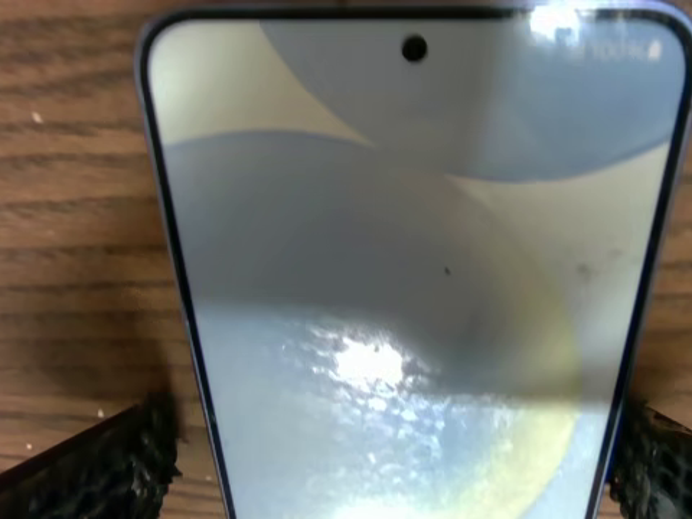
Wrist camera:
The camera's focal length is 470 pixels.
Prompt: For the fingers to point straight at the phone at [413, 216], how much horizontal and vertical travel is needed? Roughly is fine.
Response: Right: 0.00 meters; up: 0.05 meters

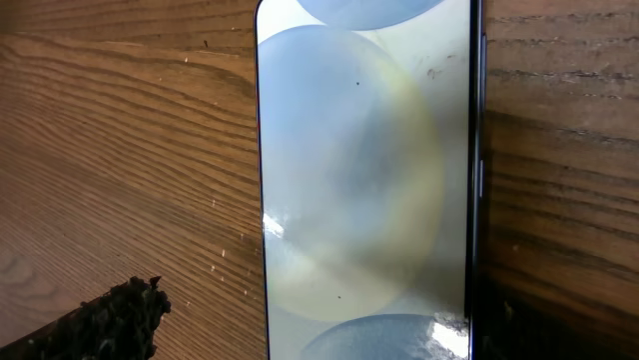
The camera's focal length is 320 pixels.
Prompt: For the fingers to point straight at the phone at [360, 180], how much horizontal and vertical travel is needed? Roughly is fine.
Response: Right: 0.01 meters; up: 0.03 meters

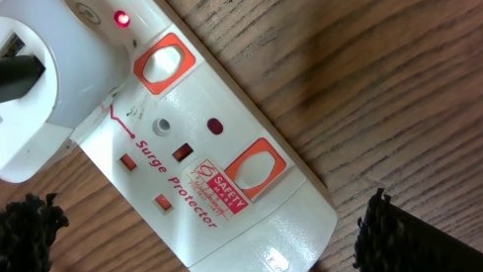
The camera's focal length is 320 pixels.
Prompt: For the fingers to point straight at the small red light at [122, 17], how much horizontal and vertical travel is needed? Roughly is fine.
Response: Left: 0.03 meters; up: 0.05 meters

